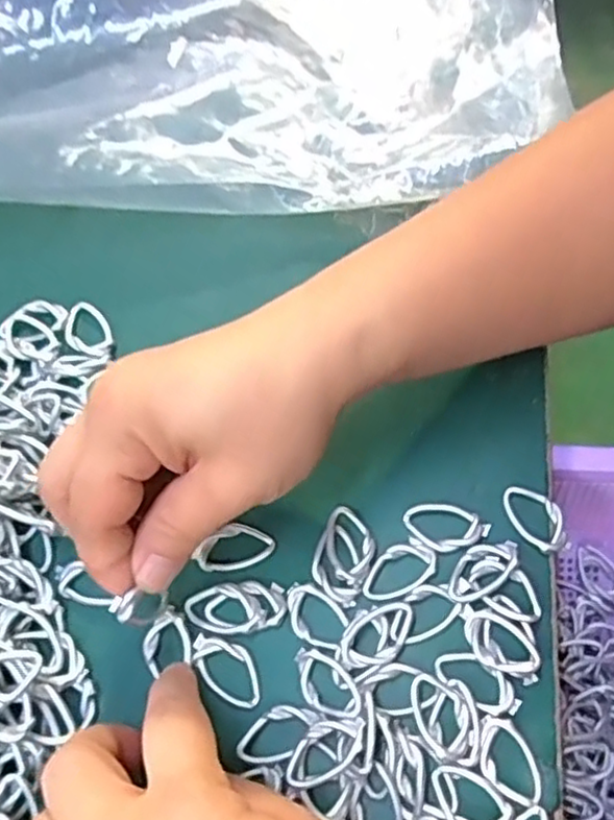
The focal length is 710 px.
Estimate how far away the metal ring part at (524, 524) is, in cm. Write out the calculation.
Endpoints: (506, 489), (562, 544)
True span ≈ 3.2 cm
Span in pixels = √((562 - 506)² + (544 - 489)²) = 78 px
Distance from the camera = focal length · true span / span in pixels = 710 · 3.2 / 78 = 29.1 cm
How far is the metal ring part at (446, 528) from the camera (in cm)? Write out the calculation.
Endpoints: (402, 516), (485, 538)
True span ≈ 3.5 cm
Span in pixels = √((485 - 402)² + (538 - 516)²) = 86 px
Distance from the camera = focal length · true span / span in pixels = 710 · 3.5 / 86 = 28.9 cm
